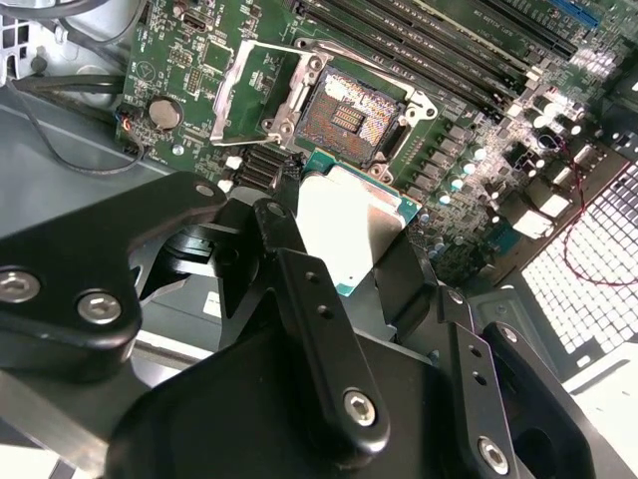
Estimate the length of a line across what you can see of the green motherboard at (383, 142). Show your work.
Physical size ≈ 30.7 cm
Edge pixels: (143, 142), (587, 142)
Size in the image = 587 - 143 = 444 px
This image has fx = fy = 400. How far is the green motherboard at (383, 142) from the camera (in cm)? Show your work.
Distance = focal length × physical size / size in the image = 400 × 30.7 / 444 = 27.7 cm
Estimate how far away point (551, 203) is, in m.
0.269
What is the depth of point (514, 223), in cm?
28.1
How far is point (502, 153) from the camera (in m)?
0.278
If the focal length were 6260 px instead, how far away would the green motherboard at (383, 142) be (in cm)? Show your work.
Distance = focal length × physical size / size in the image = 6260 × 30.7 / 444 = 432.8 cm
